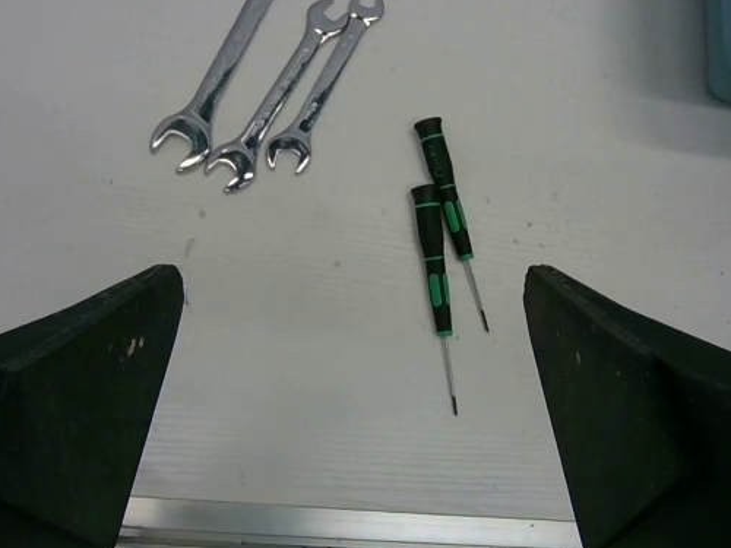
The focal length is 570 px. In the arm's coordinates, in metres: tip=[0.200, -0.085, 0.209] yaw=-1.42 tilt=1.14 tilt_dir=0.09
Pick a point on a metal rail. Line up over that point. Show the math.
Metal rail: pixel (341, 529)
Spot straight below the gripper: (323, 327)
Offset right in the picture ~ 0.012 m
Offset up in the picture ~ -0.118 m
Picture right, in the arm's axes = (cos(yaw), sin(yaw)) = (cos(-1.42), sin(-1.42)) = (0.150, -0.989)
Picture up, in the arm's axes = (-sin(yaw), cos(yaw)) = (0.989, 0.150)
Move = offset right * picture right + offset up * picture up = 0.012 * (0.150, -0.989) + (-0.118) * (0.989, 0.150) = (-0.115, -0.030) m
Goal = tip + move = (0.200, -0.085) + (-0.115, -0.030) = (0.085, -0.115) m
Distance to move = sqrt((-0.115)**2 + (-0.030)**2) = 0.119 m
Lined up before the move (within 0.02 m)? 0.119 >= 0.02, so no
